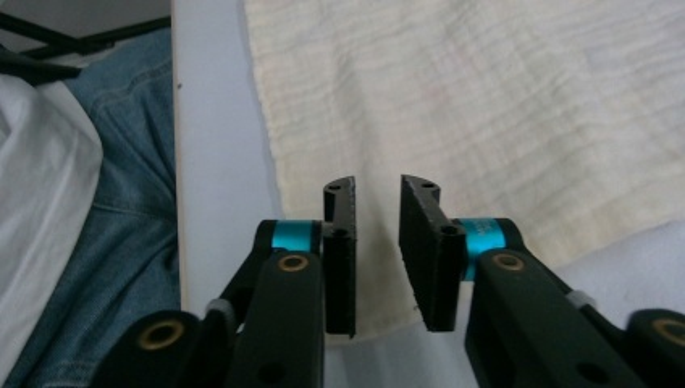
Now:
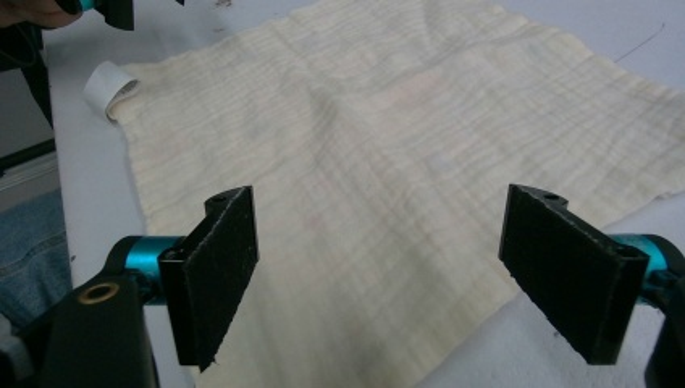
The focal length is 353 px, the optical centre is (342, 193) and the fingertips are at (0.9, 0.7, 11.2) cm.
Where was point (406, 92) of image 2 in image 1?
out of view
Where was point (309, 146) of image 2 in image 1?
[441, 16]
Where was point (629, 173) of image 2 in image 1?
out of view
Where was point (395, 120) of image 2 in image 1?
[555, 3]
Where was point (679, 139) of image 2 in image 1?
out of view
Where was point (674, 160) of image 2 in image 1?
out of view
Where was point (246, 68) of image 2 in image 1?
out of view
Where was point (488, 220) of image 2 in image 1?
[660, 132]
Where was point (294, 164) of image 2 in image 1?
[421, 32]
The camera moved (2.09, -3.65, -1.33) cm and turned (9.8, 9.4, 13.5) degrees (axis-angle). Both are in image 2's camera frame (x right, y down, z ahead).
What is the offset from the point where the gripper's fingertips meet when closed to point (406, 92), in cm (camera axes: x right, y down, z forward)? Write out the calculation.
Match in image 1: out of view, so can't triangulate
Depth ≈ 22.8 cm
Right of the camera = (x - centre x) · depth / focal length = (406 - 342) · 22.8 / 353 = 4.1 cm
Down from the camera = (y - centre y) · depth / focal length = (92 - 193) · 22.8 / 353 = -6.5 cm
From the fingertips = (right, down, depth) - fingertips = (4.1, -6.5, 22.8) - (0.9, 0.7, 11.2) = (3.2, -7.2, 11.6) cm
Would closing now pinch that exact spot? no
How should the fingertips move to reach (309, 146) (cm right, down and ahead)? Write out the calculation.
Match in image 1: (441, 16)
Lens distortion: small
Without the rotation = (441, 16) rotated by (-9.8, -9.4, -13.5) degrees = (344, 79)
Shift in y = 79 - 146 = -67 px
Pixels from centre = 79 - 193 = -114 px
Depth = (focal length · move down - pixels from centre · move ahead) / shift = (353 · (-3.65) - (-114) · (-1.33)) / (-67) = (-1288.45 - 151.62) / (-67) = -1440.07 / (-67) = 21.5 cm
Right of the camera = (x - centre x) · depth / focal length = (309 - 342) · 21.5 / 353 = -2.0 cm
Down from the camera = (y - centre y) · depth / focal length = (146 - 193) · 21.5 / 353 = -2.9 cm
From the fingertips = (right, down, depth) - fingertips = (-2.0, -2.9, 21.5) - (0.9, 0.7, 11.2) = (-2.9, -3.6, 10.3) cm
Would closing now pinch that exact spot? no
